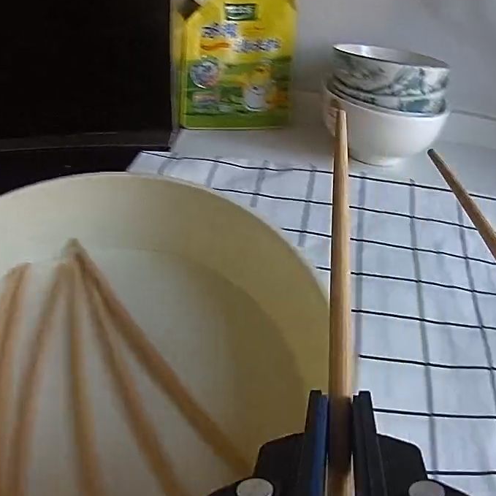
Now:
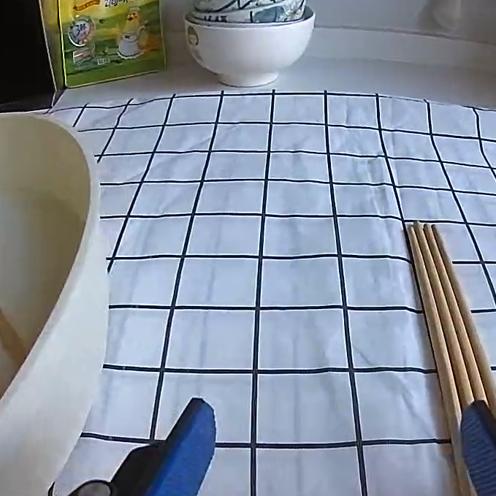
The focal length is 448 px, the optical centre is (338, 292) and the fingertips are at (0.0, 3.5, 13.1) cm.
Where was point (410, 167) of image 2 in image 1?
out of view
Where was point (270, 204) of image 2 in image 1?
[425, 309]
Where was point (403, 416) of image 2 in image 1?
out of view
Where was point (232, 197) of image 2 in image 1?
[389, 296]
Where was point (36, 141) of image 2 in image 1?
[202, 213]
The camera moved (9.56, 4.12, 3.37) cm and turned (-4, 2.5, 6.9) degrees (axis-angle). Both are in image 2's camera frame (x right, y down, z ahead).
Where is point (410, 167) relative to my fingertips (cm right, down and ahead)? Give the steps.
Same point in image 1: out of view, so can't triangulate
Estimated depth ≈ 34.3 cm
Right of the camera ≈ 5.7 cm
Down from the camera ≈ -9.9 cm
Offset = (right, down, depth) - fingertips = (5.7, -9.9, 34.3) - (0.0, 3.5, 13.1) = (5.7, -13.4, 21.2) cm
If I closed now, would that point be between the fingertips? no
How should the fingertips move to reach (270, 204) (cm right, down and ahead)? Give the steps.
Same point in image 1: (425, 309)
Lens distortion: small
Corrected for the turn = (425, 309) rotated by (4, -2.5, -6.9) degrees = (404, 268)
Disparity in x = 404 - 270 = 134 px
Pixels from centre = 404 - 338 = 66 px
Depth = (focal length · move right - pixels from centre · move ahead) / disparity = (448 · 9.56 - 66 · 3.37) / 134 = (4282.88 - 222.42) / 134 = 4060.46 / 134 = 30.3 cm
Right of the camera = (x - centre x) · depth / focal length = (270 - 338) · 30.3 / 448 = -4.6 cm
Down from the camera = (y - centre y) · depth / focal length = (204 - 292) · 30.3 / 448 = -6.0 cm
Offset = (right, down, depth) - fingertips = (-4.6, -6.0, 30.3) - (0.0, 3.5, 13.1) = (-4.6, -9.5, 17.2) cm
If I closed now, would that point be between the fingertips? no
